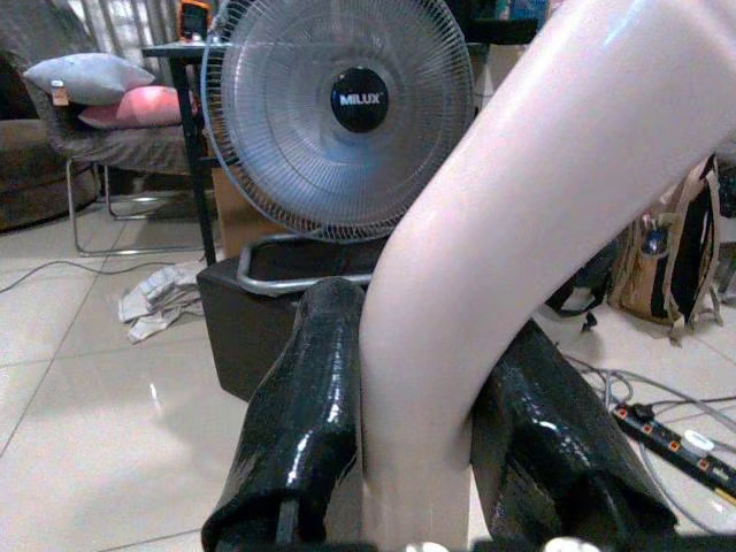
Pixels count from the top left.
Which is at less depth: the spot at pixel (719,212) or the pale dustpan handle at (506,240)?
Closer: the pale dustpan handle at (506,240)
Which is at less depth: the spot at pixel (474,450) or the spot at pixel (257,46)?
Closer: the spot at pixel (474,450)
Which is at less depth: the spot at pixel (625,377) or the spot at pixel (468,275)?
Closer: the spot at pixel (468,275)
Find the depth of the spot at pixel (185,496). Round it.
It's about 79 cm away.
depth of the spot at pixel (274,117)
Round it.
Around 70 cm.
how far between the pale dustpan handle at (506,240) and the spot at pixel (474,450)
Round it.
About 3 cm, straight-line.
